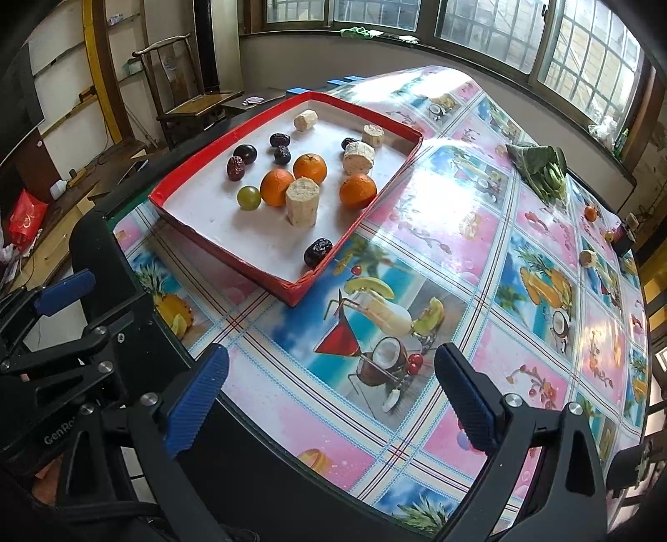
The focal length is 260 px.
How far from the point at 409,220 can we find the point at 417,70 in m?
0.476

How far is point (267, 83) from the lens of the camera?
145.6cm

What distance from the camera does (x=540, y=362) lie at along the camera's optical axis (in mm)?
169

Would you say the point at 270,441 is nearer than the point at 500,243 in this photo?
Yes

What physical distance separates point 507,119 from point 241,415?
74.0 centimetres

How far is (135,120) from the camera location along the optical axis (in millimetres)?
1239

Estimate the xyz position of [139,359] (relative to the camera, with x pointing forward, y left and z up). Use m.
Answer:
(0.149, 0.147, -0.065)

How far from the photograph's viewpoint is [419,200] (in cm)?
27.0

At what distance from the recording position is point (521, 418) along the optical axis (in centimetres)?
5.2

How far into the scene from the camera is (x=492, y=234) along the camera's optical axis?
249mm

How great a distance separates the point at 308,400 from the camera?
0.155 metres

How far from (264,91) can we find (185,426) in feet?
5.384

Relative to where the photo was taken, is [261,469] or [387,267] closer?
[261,469]

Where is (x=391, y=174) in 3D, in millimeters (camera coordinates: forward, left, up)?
(286, -73, 120)

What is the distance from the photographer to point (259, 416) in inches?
5.75

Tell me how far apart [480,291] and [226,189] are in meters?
0.277

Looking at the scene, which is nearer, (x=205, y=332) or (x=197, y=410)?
(x=197, y=410)
